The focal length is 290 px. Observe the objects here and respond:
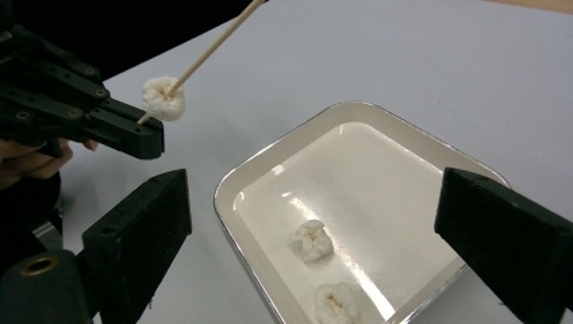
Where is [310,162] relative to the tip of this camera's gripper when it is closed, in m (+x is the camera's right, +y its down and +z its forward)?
(0.011, -0.006, 0.124)

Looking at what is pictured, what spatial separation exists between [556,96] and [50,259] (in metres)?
0.311

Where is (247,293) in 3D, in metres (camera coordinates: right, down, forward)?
(-0.023, 0.081, 0.180)

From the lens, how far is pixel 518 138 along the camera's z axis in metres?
0.207

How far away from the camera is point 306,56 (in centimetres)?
35.5

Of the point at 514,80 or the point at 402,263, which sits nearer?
the point at 402,263

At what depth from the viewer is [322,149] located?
24.4 cm

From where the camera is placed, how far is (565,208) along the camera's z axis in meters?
0.168

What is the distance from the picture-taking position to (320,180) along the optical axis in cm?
22.2

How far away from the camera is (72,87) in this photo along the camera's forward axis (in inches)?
6.93

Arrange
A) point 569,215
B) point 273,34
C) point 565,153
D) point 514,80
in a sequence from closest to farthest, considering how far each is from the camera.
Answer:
point 569,215 → point 565,153 → point 514,80 → point 273,34

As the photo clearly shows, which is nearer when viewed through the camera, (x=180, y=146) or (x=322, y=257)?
(x=322, y=257)

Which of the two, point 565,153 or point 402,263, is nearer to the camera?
point 402,263

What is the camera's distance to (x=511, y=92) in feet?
0.777

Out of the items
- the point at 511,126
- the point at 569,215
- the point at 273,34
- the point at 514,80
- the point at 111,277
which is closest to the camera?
the point at 111,277

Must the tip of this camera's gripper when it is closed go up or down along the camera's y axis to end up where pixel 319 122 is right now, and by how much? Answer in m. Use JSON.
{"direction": "up", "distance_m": 0.040}

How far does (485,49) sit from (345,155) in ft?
0.613

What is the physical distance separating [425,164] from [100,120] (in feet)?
0.687

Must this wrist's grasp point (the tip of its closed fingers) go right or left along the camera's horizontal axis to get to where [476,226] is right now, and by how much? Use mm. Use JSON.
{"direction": "right", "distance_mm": 42}

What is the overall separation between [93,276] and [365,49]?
0.339 meters

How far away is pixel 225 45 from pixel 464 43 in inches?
12.13

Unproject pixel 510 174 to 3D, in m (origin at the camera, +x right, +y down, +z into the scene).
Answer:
(0.147, 0.009, 0.191)

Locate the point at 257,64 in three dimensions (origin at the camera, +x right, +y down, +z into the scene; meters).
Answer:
(-0.036, -0.124, 0.372)

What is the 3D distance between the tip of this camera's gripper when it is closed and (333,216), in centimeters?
9.5

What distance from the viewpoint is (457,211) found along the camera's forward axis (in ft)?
0.277

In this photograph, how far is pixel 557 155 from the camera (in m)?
0.191

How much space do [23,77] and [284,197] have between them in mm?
179
